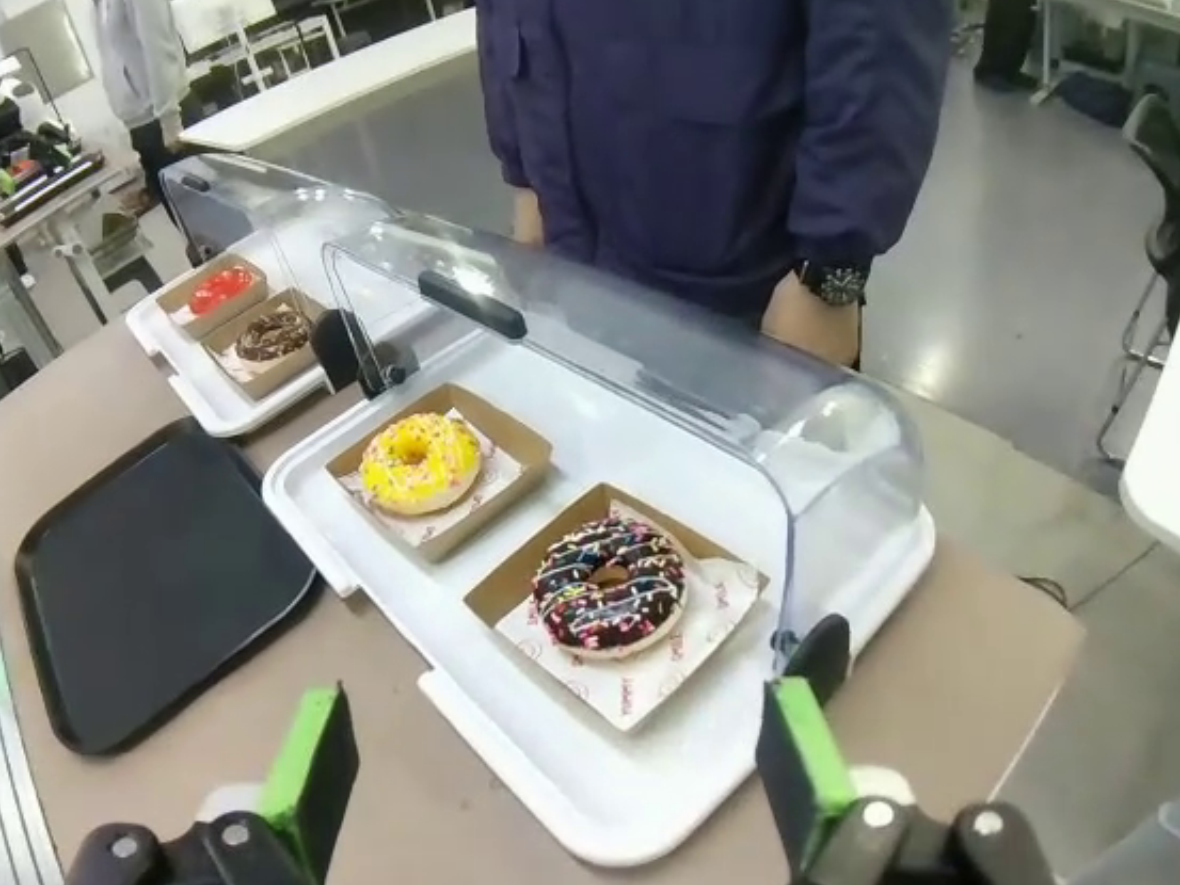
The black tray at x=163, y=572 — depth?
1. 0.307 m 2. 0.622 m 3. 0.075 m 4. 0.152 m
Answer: 2. 0.622 m
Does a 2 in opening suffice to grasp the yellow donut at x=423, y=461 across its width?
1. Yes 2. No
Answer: 2. No
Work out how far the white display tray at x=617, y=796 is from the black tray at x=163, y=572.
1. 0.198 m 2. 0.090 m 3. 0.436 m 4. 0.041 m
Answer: 3. 0.436 m
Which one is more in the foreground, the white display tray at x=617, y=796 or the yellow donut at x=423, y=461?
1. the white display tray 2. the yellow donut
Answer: 1. the white display tray
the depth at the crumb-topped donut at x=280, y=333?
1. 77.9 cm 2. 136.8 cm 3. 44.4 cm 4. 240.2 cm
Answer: 1. 77.9 cm
